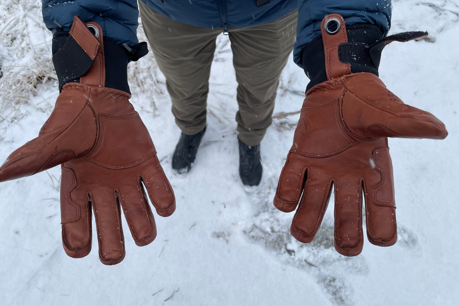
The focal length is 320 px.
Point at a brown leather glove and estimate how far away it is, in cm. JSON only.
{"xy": [347, 154], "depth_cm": 38.6}
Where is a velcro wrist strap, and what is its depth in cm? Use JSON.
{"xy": [75, 53], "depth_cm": 37.9}
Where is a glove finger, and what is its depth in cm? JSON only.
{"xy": [384, 112], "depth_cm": 33.8}
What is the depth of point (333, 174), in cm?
39.3
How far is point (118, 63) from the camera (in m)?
0.402
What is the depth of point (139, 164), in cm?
41.1
